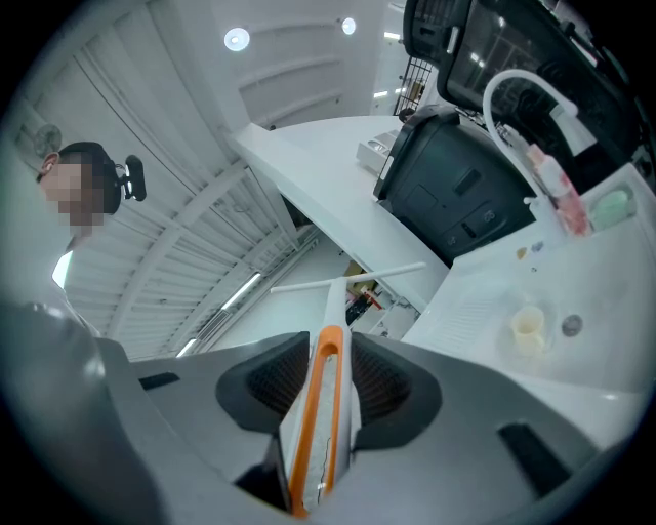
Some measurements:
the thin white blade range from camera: 0.19 m
